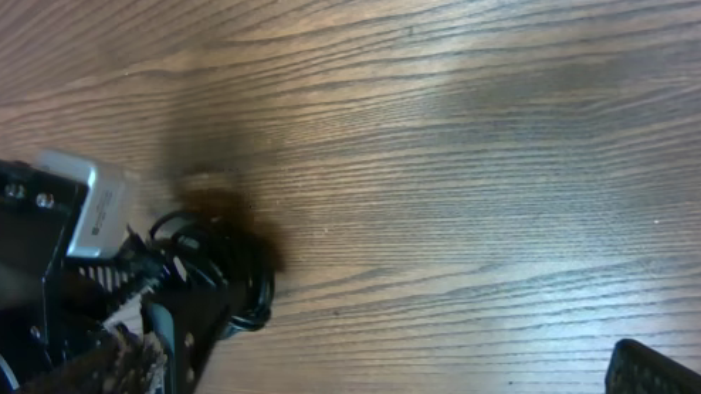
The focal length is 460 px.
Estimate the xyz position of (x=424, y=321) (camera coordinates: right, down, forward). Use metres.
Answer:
(0.052, 0.085, 0.312)

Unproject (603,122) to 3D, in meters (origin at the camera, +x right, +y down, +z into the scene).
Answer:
(0.127, -0.037, 0.221)

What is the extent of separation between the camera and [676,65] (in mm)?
199

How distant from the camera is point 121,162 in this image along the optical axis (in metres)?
0.37

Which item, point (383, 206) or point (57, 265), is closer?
point (57, 265)

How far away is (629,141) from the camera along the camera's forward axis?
8.64 inches

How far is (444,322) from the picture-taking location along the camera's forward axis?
307 mm

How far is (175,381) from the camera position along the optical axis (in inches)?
8.84

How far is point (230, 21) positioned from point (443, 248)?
0.623 ft

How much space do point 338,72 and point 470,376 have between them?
0.728ft

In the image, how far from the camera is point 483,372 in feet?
1.02

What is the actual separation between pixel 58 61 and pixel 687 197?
41.8cm

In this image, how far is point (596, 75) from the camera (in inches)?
8.44

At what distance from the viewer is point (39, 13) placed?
34.1cm

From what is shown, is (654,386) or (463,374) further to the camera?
(463,374)

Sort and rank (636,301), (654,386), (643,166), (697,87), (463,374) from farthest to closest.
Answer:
(463,374), (636,301), (643,166), (697,87), (654,386)

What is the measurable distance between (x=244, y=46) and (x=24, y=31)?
0.618 feet

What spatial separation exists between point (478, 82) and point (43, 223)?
0.694 ft

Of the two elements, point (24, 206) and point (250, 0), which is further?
point (250, 0)

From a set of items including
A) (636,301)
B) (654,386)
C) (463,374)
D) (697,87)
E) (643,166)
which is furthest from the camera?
(463,374)

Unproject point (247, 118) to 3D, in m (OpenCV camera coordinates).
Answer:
(-0.066, -0.051, 0.305)

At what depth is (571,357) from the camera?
10.99 inches

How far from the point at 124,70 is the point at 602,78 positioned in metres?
0.30
